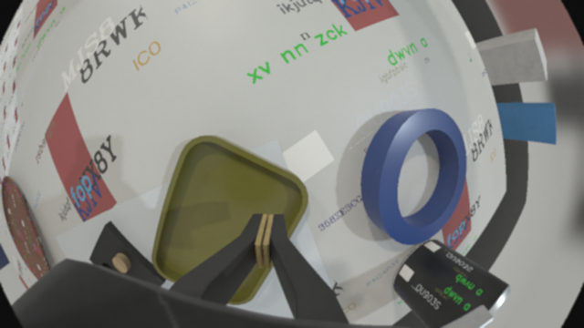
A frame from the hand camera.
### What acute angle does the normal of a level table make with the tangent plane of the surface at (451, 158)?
0 degrees.

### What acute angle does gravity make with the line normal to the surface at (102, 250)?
0 degrees.

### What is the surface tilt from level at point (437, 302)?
90 degrees.

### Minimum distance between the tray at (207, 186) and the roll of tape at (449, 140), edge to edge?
4 cm.

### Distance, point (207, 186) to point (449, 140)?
18 cm.

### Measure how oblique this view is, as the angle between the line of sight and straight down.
13 degrees.

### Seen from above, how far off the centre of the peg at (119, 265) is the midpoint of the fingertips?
13 cm.

